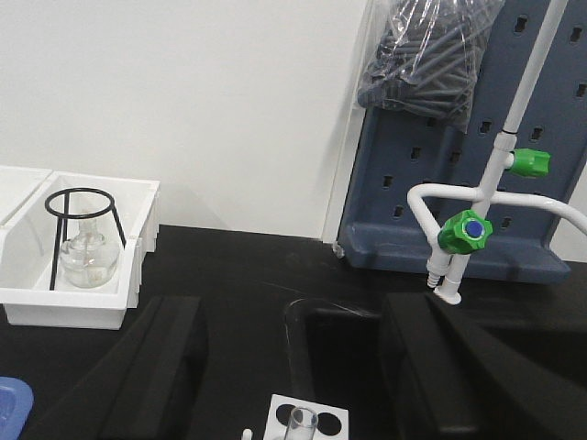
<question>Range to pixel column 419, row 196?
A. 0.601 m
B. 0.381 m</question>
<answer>A.</answer>
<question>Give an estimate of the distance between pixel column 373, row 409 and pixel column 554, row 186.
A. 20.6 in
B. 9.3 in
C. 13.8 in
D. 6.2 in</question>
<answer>A.</answer>
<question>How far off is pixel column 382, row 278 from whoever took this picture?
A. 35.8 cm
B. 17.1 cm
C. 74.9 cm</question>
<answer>C.</answer>
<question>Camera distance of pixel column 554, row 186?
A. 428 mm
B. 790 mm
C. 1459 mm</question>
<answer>B.</answer>
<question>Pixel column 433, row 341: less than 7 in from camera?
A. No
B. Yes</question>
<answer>B.</answer>
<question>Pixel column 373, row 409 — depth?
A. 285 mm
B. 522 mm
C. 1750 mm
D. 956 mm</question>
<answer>B.</answer>
